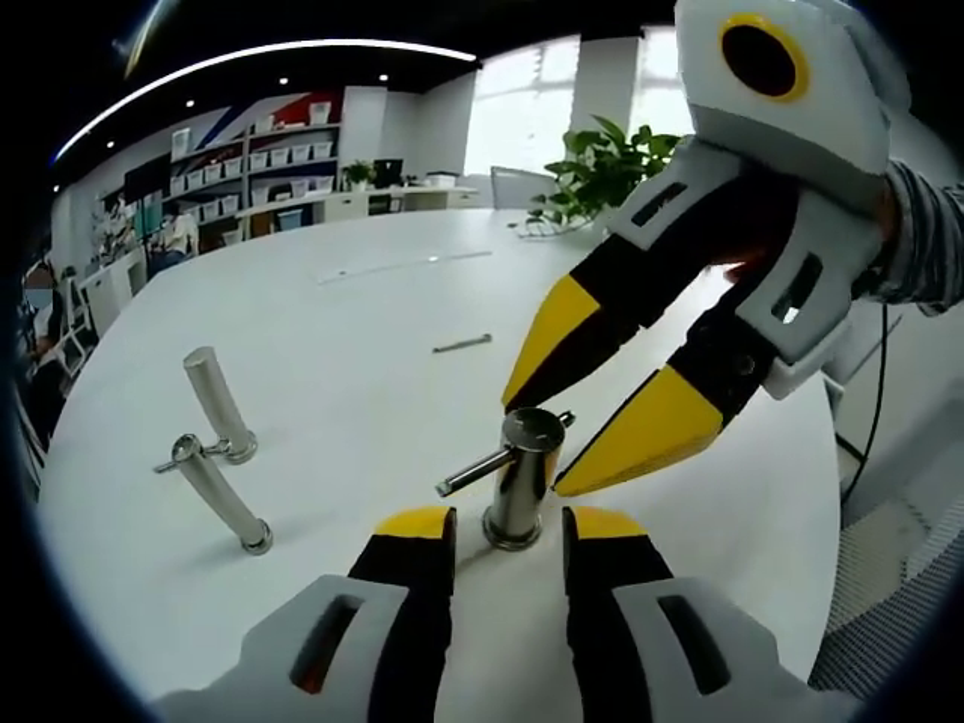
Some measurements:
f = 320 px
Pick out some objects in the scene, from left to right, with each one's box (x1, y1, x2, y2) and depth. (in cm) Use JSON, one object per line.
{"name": "white storage bin", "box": [271, 148, 291, 167], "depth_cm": 297.2}
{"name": "white storage bin", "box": [291, 145, 310, 163], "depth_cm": 314.3}
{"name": "white storage bin", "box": [312, 142, 333, 160], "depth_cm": 336.5}
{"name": "green potted plant", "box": [343, 160, 375, 191], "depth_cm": 249.2}
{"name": "black computer monitor", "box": [374, 160, 404, 188], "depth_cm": 295.4}
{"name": "metal cylindrical post", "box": [484, 408, 565, 551], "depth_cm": 9.3}
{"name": "green potted plant", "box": [526, 116, 681, 232], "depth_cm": 64.7}

